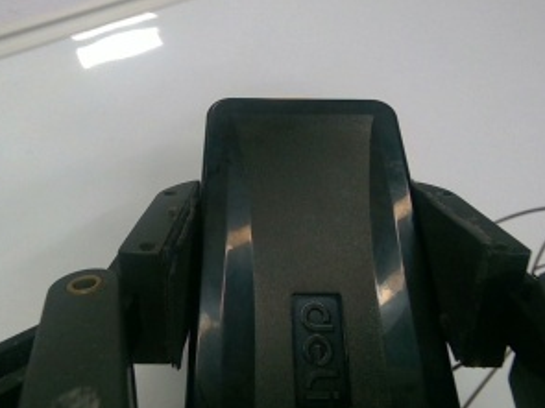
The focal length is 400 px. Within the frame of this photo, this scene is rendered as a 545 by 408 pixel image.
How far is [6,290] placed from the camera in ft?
0.38

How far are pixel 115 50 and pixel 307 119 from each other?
11.9 centimetres

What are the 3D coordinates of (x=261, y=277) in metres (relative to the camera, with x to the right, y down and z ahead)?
(-0.002, 0.014, 0.078)

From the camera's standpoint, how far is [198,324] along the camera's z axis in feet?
0.24

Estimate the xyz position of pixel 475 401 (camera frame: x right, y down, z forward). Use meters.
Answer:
(0.056, 0.054, 0.111)

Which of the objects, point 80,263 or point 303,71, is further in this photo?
point 303,71

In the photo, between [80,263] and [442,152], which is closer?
[80,263]

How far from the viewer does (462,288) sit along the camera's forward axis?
0.07 meters

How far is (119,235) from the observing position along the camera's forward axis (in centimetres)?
13.0

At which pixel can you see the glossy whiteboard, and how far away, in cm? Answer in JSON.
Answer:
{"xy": [119, 41], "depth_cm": 17.5}

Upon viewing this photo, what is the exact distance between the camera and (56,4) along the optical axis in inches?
7.40

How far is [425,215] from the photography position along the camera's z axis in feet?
0.28

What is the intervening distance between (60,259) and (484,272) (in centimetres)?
11.7

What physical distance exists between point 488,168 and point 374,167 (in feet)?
0.33

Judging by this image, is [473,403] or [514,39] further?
[514,39]

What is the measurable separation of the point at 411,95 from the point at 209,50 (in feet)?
0.30

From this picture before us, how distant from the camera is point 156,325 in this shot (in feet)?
0.23

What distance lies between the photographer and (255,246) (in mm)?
80
